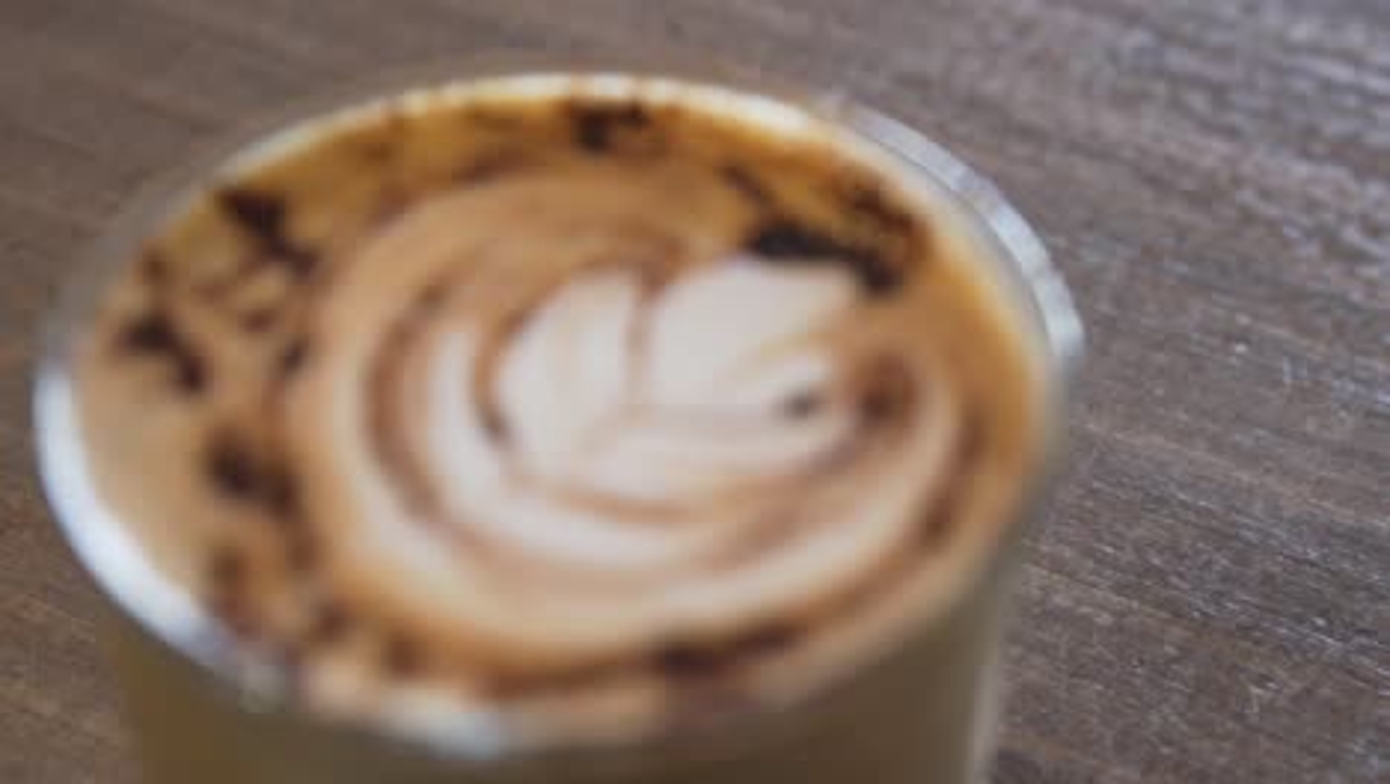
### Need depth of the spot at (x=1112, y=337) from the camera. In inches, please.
13.4

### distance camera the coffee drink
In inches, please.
9.7

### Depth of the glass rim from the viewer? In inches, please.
10.8

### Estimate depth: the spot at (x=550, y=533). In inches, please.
9.4

